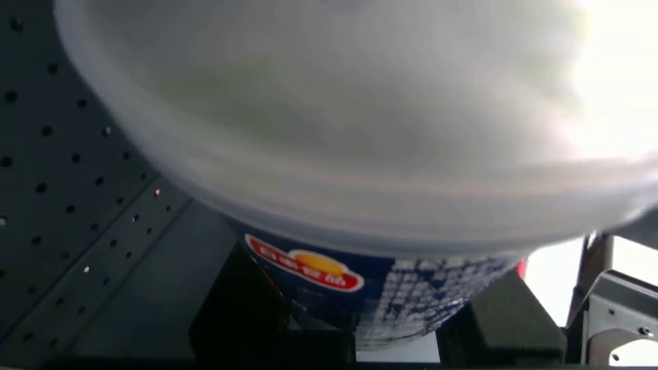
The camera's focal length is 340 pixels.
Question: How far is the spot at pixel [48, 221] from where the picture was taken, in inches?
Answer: 7.6 in

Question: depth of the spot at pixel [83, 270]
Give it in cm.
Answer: 22.7 cm

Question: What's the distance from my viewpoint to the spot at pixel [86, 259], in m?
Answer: 0.225 m

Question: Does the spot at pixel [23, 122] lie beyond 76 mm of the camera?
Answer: yes

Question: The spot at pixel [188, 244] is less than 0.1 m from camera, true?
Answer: no

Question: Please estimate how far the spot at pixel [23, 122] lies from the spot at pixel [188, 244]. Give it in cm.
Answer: 15.5 cm

